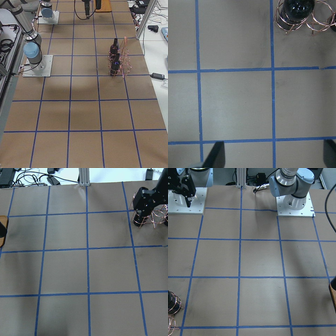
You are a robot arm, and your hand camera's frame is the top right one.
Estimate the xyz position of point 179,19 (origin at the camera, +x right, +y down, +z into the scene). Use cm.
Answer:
(-23.6, -21.0, 53.8)

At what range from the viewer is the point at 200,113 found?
0.552m

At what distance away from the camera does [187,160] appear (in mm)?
563

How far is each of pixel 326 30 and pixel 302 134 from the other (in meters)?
0.357

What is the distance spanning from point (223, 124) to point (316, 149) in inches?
13.03

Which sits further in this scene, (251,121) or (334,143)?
(251,121)

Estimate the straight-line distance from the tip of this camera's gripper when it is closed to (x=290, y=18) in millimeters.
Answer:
328

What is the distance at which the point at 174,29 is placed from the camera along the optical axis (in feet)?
1.772

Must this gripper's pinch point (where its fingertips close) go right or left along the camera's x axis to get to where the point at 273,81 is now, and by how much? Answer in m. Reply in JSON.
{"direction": "right", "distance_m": 0.051}

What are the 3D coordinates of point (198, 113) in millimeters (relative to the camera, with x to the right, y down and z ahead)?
(-177, 100, 552)

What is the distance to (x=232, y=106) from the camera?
1.791 ft

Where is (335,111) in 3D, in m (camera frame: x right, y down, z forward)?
(0.283, 0.094, 0.532)

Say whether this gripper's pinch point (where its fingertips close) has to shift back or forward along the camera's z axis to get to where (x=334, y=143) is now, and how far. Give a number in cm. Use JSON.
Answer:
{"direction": "back", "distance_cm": 2.7}

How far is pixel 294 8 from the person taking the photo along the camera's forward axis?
1.162 ft

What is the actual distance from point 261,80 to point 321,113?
0.231m

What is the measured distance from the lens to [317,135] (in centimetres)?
53.9

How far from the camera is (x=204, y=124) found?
55.3 cm

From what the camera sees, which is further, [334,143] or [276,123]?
[276,123]

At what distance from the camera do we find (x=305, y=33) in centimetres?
52.2

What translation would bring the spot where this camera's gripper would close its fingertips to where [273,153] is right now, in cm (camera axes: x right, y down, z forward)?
(5.1, 17.7, 39.0)

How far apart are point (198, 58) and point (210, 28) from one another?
103mm

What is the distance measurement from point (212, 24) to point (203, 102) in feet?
0.842

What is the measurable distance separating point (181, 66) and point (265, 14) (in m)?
0.323

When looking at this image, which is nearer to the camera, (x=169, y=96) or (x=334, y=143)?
(x=334, y=143)

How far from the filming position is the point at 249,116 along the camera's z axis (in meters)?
0.545
